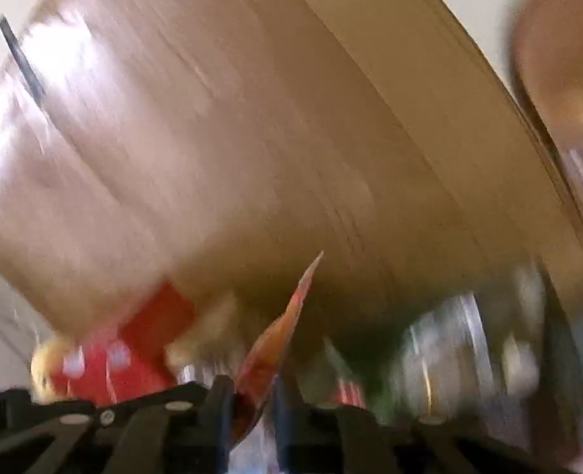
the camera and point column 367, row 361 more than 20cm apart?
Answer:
yes
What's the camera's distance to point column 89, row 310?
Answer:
66.0cm
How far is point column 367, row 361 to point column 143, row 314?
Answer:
22.7cm
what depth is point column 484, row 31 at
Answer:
31.8cm
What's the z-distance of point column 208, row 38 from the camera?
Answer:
39.5cm
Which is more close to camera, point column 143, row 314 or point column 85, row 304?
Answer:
point column 143, row 314
